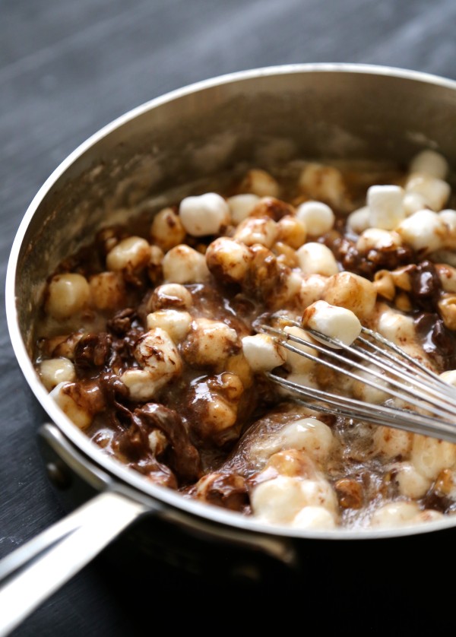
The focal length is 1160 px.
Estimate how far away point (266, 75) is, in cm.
33.7
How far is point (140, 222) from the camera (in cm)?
34.4
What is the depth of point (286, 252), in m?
0.317
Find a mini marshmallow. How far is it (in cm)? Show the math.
Position in the image: (332, 322)
Opposite edges: (304, 311), (360, 333)
Span in the image = sqrt((360 - 304)^2 + (333 - 311)^2) = 60 px
Actual span: about 1.5 cm
Distance = focal length * actual span / span in the image = 1160 * 1.5 / 60 = 29.0 cm
